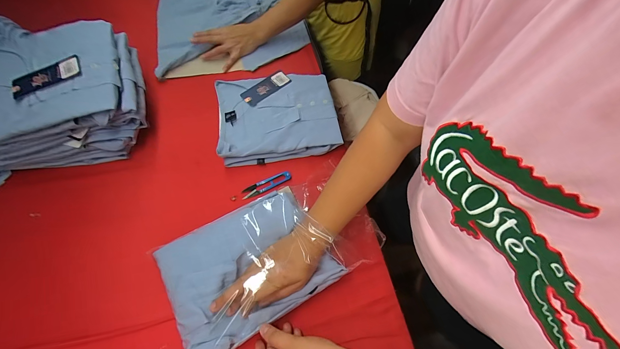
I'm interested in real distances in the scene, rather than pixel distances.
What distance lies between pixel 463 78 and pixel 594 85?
10.1 centimetres

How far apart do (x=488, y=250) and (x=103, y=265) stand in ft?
1.915

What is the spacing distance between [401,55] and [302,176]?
1.550 meters

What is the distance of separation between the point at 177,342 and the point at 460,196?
454mm

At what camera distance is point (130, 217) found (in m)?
0.514

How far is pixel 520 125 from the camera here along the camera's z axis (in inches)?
7.65

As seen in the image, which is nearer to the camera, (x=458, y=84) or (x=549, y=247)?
(x=549, y=247)

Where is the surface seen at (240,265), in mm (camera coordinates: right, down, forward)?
(-111, 145, 429)

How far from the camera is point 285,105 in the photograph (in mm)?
596

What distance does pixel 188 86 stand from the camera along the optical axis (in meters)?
0.641

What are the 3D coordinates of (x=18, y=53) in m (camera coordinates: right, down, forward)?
(-0.547, -0.226, 0.503)

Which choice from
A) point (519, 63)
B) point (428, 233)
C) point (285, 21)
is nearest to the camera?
point (519, 63)

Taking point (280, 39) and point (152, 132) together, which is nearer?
point (152, 132)

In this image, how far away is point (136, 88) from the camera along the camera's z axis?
52.0cm

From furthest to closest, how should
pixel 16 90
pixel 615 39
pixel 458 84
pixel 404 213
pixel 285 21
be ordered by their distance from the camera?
pixel 404 213, pixel 285 21, pixel 16 90, pixel 458 84, pixel 615 39

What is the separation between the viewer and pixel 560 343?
0.623 feet

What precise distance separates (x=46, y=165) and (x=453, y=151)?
27.62 inches

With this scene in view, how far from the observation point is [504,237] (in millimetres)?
233

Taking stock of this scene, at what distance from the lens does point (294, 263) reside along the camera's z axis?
407mm

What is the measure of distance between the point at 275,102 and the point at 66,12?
1011 millimetres

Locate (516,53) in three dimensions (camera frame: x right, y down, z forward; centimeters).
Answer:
(14.9, -8.7, 19.4)

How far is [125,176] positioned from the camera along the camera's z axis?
53.4cm
